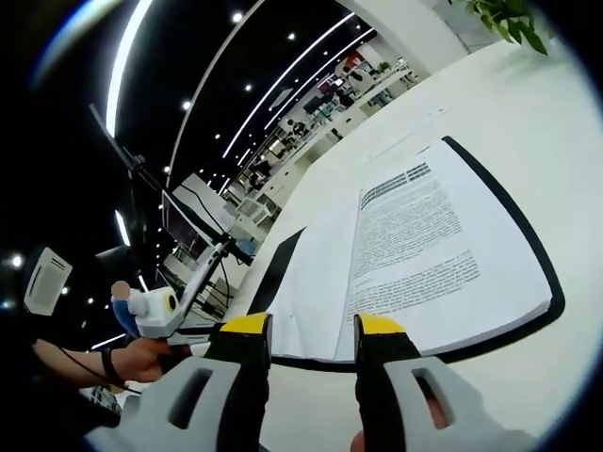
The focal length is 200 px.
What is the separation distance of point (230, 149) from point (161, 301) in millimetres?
5808

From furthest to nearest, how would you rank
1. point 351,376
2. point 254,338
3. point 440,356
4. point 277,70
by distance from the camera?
1. point 277,70
2. point 351,376
3. point 440,356
4. point 254,338

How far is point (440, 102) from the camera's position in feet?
1.174

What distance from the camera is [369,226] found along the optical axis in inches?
10.42

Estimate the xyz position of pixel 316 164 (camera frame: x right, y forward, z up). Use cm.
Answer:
(4.1, 104.6, 36.1)

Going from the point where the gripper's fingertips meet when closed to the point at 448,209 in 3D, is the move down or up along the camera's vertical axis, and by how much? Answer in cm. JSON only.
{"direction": "up", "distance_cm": 8.3}

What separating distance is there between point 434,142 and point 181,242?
881 mm

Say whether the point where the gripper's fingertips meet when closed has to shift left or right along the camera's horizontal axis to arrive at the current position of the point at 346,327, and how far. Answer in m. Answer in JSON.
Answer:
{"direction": "right", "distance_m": 0.033}

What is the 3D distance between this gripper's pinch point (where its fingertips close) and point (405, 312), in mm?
75

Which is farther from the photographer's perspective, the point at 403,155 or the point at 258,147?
the point at 258,147

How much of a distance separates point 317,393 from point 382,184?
31.1 cm

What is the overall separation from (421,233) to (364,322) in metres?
0.132

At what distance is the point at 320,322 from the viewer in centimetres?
20.9

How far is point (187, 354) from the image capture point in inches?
7.96

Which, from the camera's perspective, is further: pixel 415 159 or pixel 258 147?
pixel 258 147

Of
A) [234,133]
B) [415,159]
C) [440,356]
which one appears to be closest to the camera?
[440,356]

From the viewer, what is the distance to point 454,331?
9.3 cm

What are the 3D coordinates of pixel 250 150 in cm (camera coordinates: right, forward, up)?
(-169.8, 529.0, 233.6)

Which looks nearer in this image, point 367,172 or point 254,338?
point 254,338

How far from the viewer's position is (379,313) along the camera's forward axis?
159 mm

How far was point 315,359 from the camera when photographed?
0.570ft

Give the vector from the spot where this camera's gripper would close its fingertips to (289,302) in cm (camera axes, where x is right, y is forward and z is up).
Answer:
(-3.4, 17.1, -5.1)

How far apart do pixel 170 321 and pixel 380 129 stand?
75.1 centimetres

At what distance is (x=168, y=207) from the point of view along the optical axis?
522mm

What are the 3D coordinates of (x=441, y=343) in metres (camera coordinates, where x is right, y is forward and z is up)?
(0.089, 0.096, -0.076)

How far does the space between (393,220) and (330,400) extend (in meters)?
0.212

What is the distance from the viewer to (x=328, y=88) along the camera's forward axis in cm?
397.7
